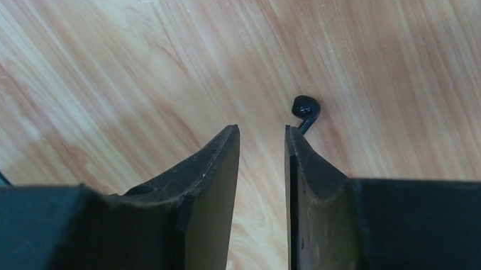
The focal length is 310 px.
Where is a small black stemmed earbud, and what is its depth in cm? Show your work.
Location: (304, 108)
Endpoints: (292, 108), (315, 120)
Span in pixels = sqrt((315 - 292)^2 + (120 - 108)^2) = 26 px
Real span: about 1.7 cm
Depth = focal length * real span / span in pixels = 310 * 1.7 / 26 = 20.3 cm
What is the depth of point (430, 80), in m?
0.19
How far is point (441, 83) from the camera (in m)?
0.19
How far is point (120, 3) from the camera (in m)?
0.19
